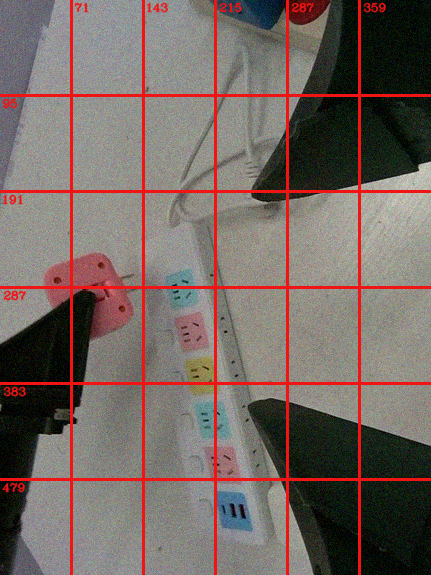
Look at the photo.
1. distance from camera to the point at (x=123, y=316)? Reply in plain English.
Looks like 28.4 cm.
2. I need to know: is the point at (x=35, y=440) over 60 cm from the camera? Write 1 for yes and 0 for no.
0
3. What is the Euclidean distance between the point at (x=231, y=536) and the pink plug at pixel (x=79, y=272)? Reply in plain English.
Around 27.6 cm, point to point.
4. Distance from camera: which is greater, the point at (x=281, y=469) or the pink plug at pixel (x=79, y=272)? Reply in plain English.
The pink plug at pixel (x=79, y=272) is further.
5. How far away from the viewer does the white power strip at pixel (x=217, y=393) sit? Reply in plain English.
The white power strip at pixel (x=217, y=393) sits about 32.5 cm away.
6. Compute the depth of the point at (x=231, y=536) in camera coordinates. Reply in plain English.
It's 32.3 cm away.
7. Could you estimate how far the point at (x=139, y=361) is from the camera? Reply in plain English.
The depth is 41.7 cm.
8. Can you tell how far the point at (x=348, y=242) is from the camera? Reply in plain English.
Somewhere near 28.5 cm.
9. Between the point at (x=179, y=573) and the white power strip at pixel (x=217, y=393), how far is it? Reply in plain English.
Somewhere around 25.0 cm.
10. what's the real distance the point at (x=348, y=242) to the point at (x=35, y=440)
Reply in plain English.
The distance is about 27.0 cm.
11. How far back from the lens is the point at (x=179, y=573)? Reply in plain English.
Estimated at 40.3 cm.
